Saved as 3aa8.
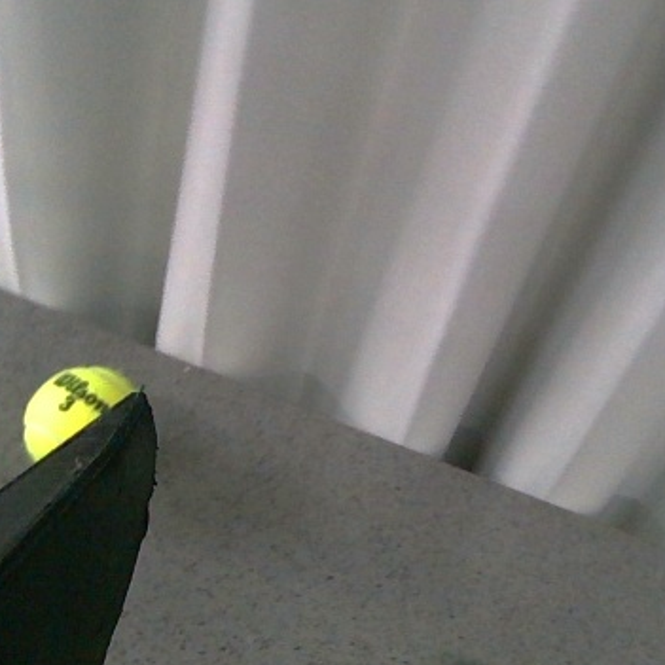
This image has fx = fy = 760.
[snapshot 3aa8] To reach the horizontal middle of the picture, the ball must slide right.
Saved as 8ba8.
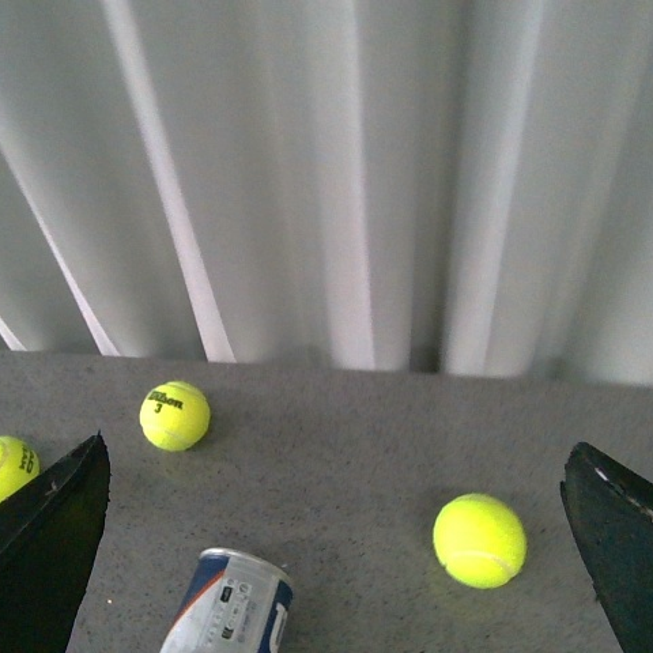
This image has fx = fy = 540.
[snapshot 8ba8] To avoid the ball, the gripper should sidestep left.
